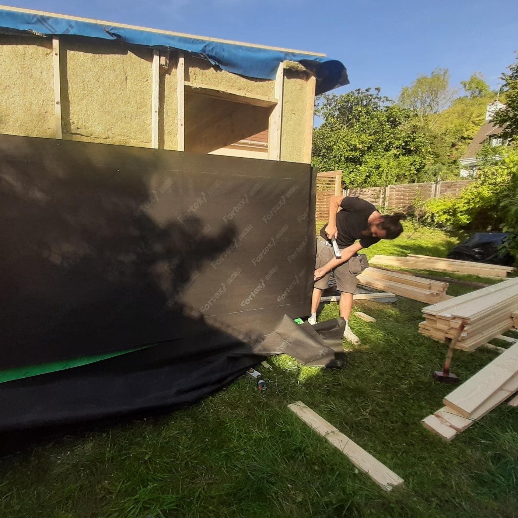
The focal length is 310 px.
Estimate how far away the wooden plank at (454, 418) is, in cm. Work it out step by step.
Edges: (436, 411), (468, 427)
Actual size ≈ 25.1 cm
Size in pixels = √((468 - 436)² + (427 - 411)²) = 36 px
Distance = focal length · actual size / size in pixels = 310 · 25.1 / 36 = 216.1 cm
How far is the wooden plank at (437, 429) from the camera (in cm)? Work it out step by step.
Edges: (425, 417), (453, 438)
Actual size ≈ 24.5 cm
Size in pixels = √((453 - 425)² + (438 - 417)²) = 35 px
Distance = focal length · actual size / size in pixels = 310 · 24.5 / 35 = 217.0 cm
